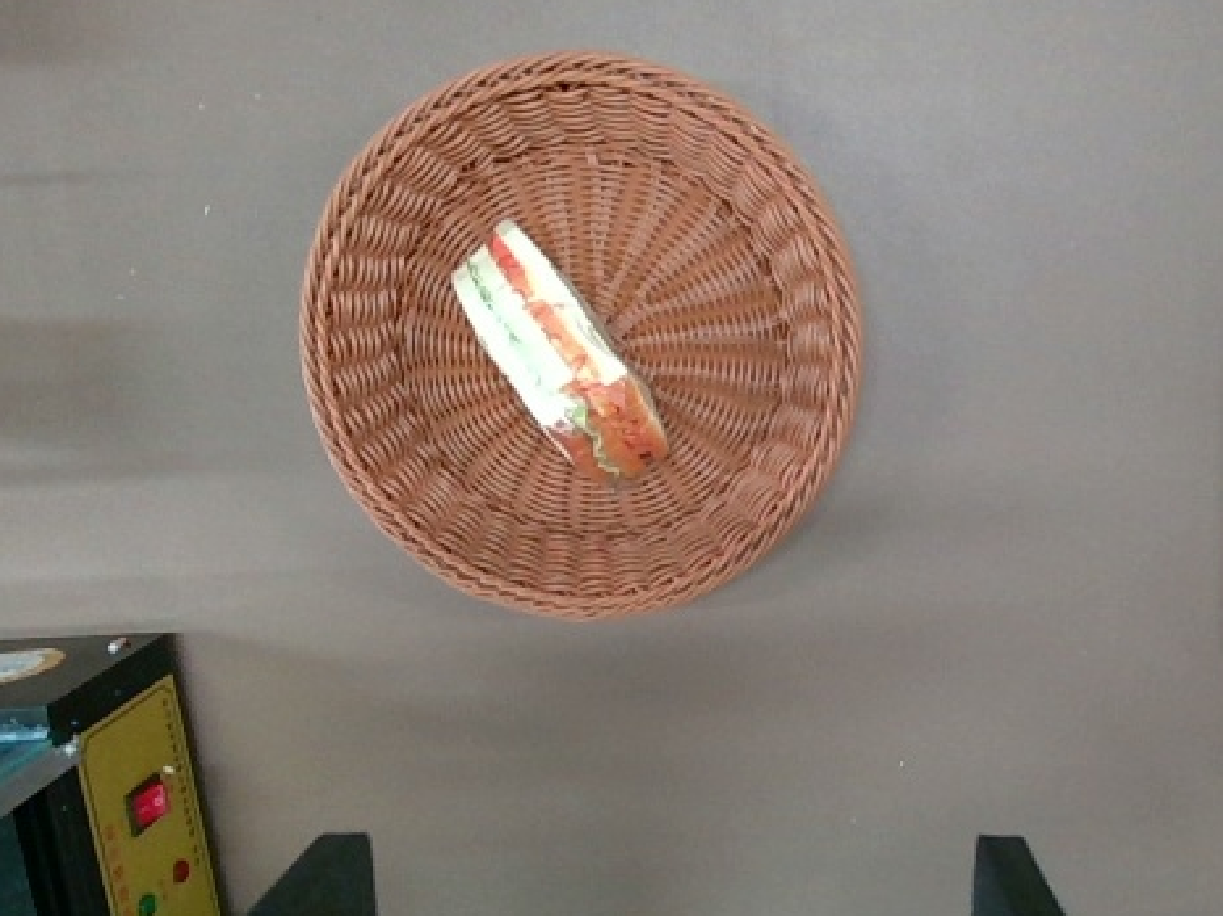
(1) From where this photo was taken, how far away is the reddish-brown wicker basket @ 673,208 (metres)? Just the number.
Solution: 0.564
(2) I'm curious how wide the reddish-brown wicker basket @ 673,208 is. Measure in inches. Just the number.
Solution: 11.5
